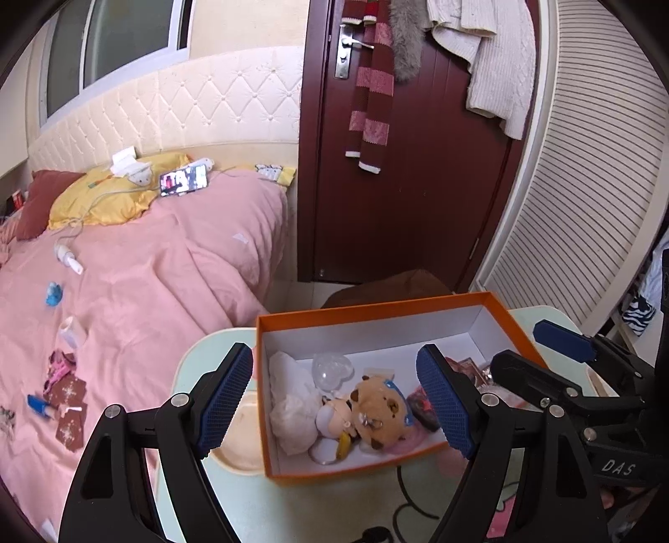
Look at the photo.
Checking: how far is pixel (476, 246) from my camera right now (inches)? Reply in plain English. Around 37.5in.
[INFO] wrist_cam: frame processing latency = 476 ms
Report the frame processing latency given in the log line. 476 ms
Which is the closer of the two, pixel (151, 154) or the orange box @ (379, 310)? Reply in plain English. Looks like the orange box @ (379, 310).
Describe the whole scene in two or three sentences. Black gripper jaws with blue ribbed pads reach toward an open white box with an orange rim, which holds small plush toys and other items on a pale green table. Behind it is a bed with pink bedding, yellow pillows and scattered small objects. A dark red door hung with a striped scarf and other garments stands at the back, beside a white slatted door.
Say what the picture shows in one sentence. A black two-jawed gripper is held over an open orange-rimmed box of small toys on a table, with a pink bed and a dark red door behind it.
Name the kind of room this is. A bedroom
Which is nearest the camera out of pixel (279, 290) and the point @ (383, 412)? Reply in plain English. The closer one is the point @ (383, 412).
